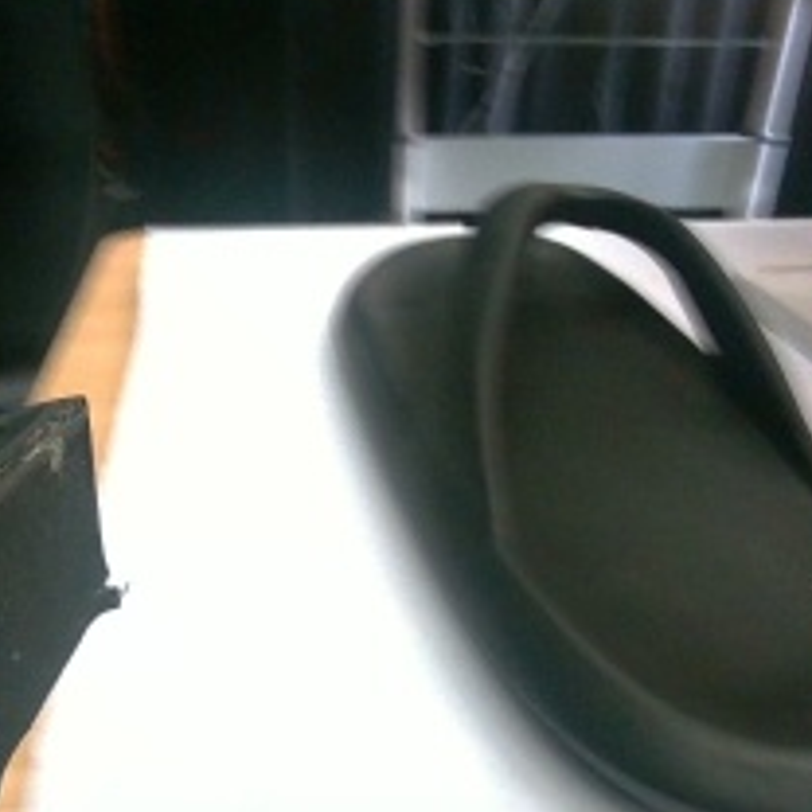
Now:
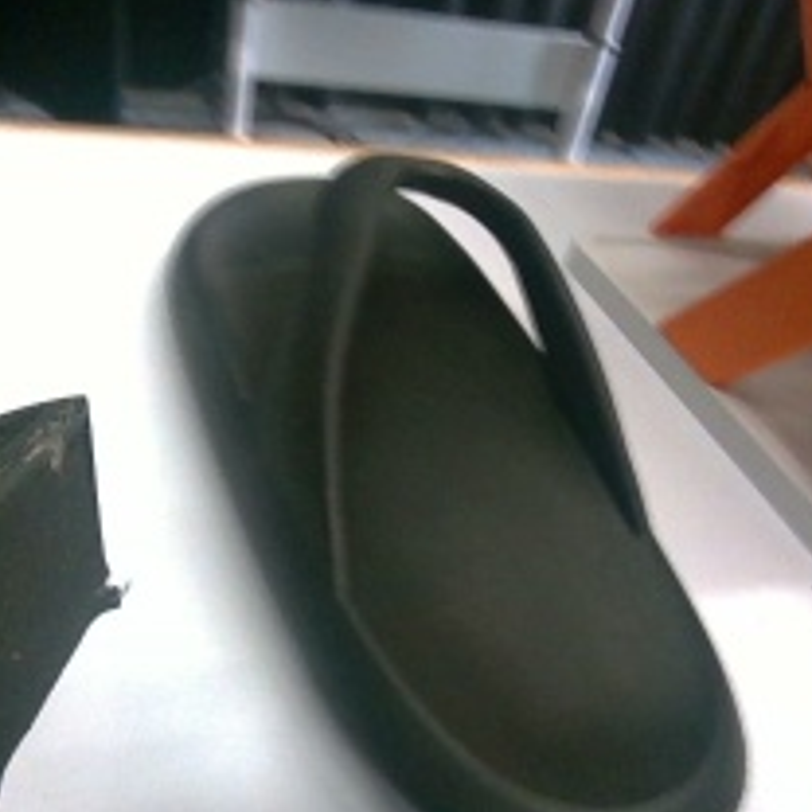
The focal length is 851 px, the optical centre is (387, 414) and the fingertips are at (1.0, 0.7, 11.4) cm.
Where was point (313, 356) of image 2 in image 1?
[470, 348]
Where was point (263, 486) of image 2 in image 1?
[421, 465]
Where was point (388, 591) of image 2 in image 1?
[556, 555]
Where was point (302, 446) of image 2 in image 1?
[461, 424]
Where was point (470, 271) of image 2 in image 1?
[629, 296]
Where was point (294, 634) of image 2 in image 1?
[461, 619]
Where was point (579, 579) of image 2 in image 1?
[762, 543]
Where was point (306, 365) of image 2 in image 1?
[463, 356]
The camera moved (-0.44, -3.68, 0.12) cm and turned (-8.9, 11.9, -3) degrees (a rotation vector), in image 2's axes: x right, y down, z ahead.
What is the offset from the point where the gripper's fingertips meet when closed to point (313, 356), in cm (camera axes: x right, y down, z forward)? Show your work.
In image 1: (470, 348)
Lens distortion: small
With the camera's turn undone = (470, 348) rotated by (8.9, -11.9, 3) degrees = (299, 212)
Shift in y = 212 - 356 = -144 px
Pixels from centre = 212 - 414 = -202 px
Depth = (focal length * move down - pixels from centre * move ahead) / shift = (851 * (-3.68) - (-202) * 0.12) / (-144) = (-3131.68 - (-24.24)) / (-144) = -3107.44 / (-144) = 21.6 cm
Right of the camera = (x - centre x) * depth / focal length = (313 - 387) * 21.6 / 851 = -1.9 cm
Down from the camera = (y - centre y) * depth / focal length = (356 - 414) * 21.6 / 851 = -1.5 cm
From the fingertips = (right, down, depth) - fingertips = (-1.9, -1.5, 21.6) - (1.0, 0.7, 11.4) = (-2.9, -2.2, 10.2) cm
Between the fingers? no
